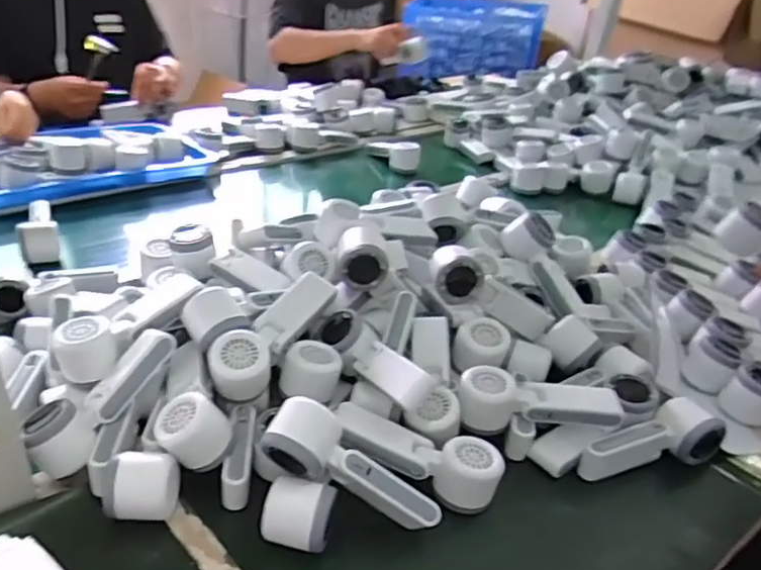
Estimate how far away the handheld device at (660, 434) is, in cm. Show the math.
Edge pixels: (581, 455), (725, 432)
True size ~ 15.5 cm
Apparent size = sqrt((725 - 581)**2 + (455 - 432)**2) = 146 px
Focal length ~ 650 px
Depth = focal length * true size / apparent size = 650 * 15.5 / 146 = 69.0 cm
